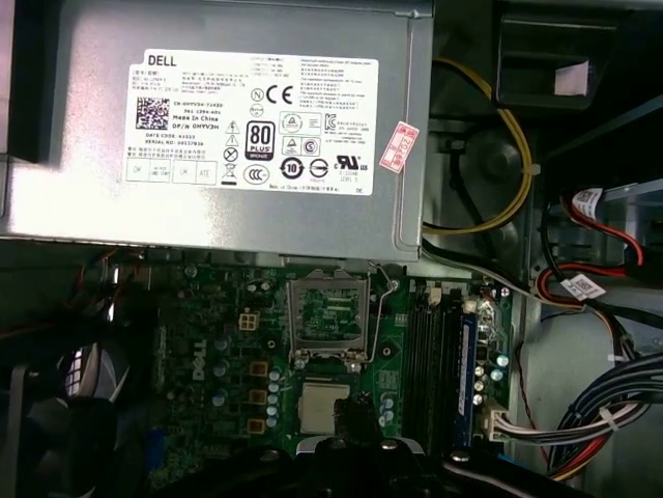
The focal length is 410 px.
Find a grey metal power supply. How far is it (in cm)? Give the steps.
Pixel: (218, 125)
Endpoints: (52, 108), (426, 132)
Apparent size = √((426 − 52)² + (132 − 108)²) = 375 px
True size ≈ 11.7 cm
Depth = focal length × true size / apparent size = 410 × 11.7 / 375 = 12.8 cm
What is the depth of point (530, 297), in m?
0.257
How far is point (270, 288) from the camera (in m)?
0.269
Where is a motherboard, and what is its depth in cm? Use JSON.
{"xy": [261, 347], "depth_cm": 26.8}
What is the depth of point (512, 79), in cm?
13.3
